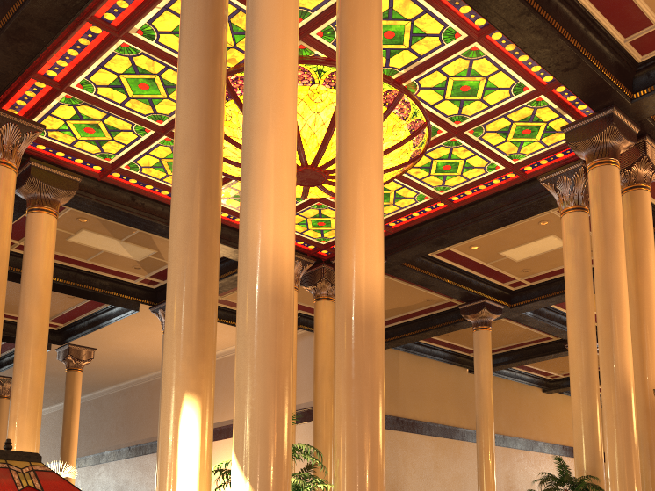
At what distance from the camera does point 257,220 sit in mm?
4877

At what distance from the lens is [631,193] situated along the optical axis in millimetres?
9255

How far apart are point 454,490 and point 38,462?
60.6 ft

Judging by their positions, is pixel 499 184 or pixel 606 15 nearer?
pixel 606 15

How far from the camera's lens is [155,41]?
332 inches

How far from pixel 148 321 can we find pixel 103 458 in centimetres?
768

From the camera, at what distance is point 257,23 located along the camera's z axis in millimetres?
5425

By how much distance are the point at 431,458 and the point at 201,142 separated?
1427 centimetres

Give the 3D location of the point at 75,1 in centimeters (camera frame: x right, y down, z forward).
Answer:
(-221, -206, 749)

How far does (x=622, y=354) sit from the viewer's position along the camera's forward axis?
786 centimetres

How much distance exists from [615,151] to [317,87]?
134 inches

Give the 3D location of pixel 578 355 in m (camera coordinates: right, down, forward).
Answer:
(3.08, 1.30, 9.09)

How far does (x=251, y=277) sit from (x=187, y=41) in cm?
220

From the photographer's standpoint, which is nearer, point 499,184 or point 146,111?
point 146,111

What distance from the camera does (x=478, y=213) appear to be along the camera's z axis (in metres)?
11.5

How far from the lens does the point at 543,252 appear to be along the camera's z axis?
13.3 m

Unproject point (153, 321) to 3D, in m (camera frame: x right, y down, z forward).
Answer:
(-3.88, 1.73, 17.51)

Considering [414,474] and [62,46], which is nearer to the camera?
[62,46]

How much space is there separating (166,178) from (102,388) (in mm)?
14599

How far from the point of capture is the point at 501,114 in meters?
9.44

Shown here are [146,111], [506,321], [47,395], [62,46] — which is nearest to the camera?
[62,46]

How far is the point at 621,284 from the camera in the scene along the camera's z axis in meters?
8.17

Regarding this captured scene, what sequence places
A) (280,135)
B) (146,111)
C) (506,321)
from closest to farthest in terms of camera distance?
1. (280,135)
2. (146,111)
3. (506,321)
